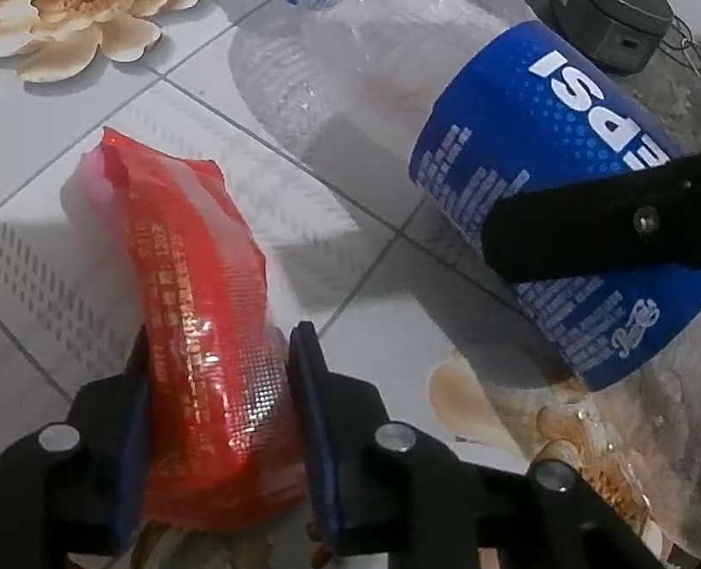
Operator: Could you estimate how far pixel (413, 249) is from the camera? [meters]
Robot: That's 0.162 meters.
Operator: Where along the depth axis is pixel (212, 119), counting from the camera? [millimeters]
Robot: Approximately 169 millimeters.
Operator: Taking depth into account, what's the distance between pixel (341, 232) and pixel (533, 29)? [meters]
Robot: approx 0.081 meters
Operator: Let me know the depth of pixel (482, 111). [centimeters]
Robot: About 11.8 centimeters from the camera.
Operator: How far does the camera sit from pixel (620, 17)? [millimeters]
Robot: Depth: 896 millimeters.
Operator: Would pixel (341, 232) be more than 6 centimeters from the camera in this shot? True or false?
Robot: true
